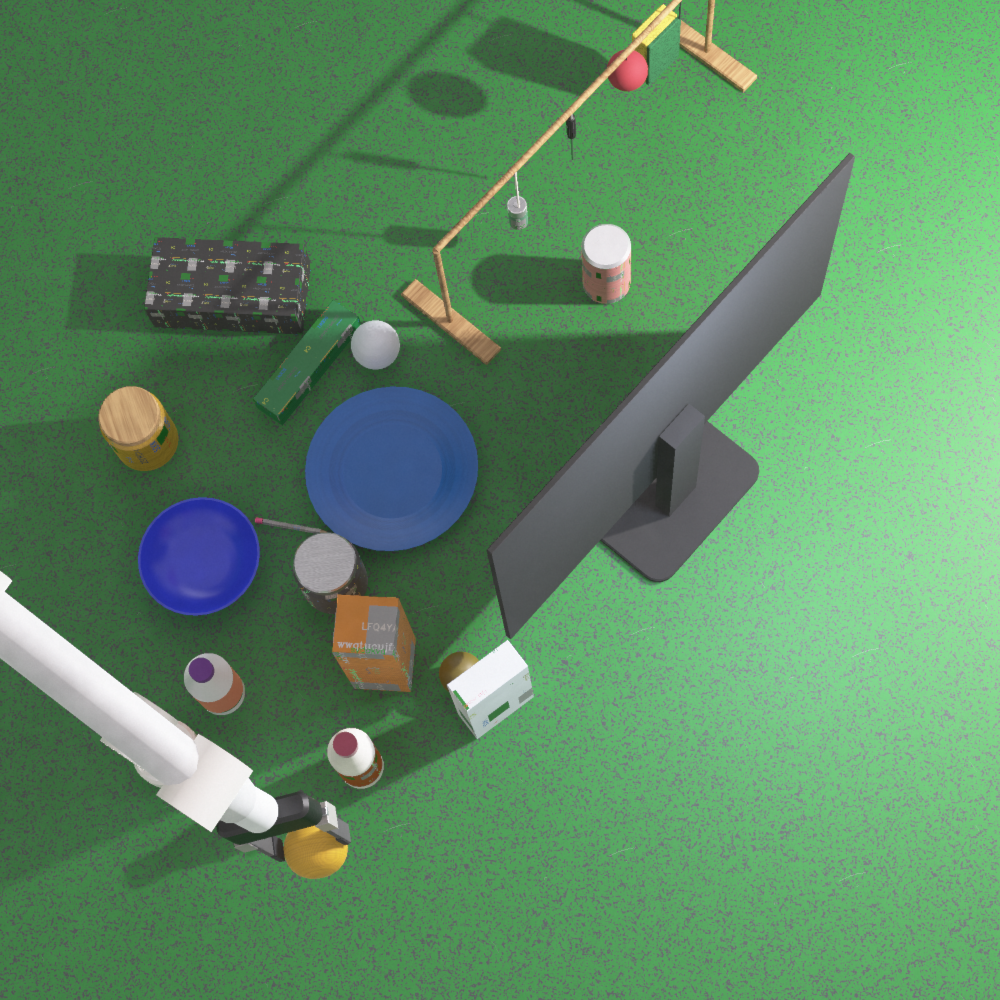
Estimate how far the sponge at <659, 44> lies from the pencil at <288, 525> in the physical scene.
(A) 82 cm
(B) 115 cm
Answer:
A
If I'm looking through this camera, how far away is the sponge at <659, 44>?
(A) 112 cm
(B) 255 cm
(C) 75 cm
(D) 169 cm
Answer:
B
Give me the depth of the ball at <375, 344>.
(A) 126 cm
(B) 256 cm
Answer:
B
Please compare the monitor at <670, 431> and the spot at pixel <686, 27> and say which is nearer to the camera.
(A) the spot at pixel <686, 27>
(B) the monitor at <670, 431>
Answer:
B
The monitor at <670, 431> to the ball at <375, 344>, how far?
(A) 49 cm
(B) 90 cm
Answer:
A
